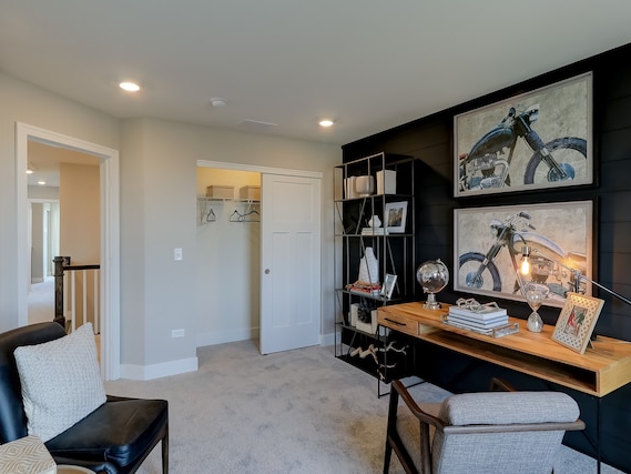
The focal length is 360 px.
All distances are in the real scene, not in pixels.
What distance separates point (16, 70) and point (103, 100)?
592mm

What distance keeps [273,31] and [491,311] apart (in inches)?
83.7

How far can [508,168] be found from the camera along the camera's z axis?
103 inches

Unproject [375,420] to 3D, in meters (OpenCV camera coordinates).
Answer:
(0.43, 1.32, 2.59)

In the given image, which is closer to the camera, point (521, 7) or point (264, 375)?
point (521, 7)

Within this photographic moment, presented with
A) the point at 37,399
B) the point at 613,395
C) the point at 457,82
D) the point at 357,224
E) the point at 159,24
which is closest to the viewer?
the point at 37,399

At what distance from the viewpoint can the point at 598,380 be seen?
5.50 ft

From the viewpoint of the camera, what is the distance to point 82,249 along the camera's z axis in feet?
16.9

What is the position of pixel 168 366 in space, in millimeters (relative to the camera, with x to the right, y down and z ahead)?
(-1412, 1240, 3377)

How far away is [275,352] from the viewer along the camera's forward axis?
13.2 ft

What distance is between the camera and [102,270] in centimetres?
328

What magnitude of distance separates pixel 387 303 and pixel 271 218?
1564 mm

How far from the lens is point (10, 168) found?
7.76 ft

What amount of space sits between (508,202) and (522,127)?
0.53 meters

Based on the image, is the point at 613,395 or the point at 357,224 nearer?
the point at 613,395

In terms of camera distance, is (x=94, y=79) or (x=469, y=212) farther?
(x=469, y=212)

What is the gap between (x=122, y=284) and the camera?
3.32 m

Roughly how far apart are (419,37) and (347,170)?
2278 millimetres

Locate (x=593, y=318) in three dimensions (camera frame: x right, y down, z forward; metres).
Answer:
(1.41, 0.41, 1.85)

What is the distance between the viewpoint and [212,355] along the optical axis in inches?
154

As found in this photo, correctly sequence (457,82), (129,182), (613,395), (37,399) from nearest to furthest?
(37,399) → (613,395) → (457,82) → (129,182)

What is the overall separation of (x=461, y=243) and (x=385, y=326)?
0.93 metres

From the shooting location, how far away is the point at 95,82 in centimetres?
249
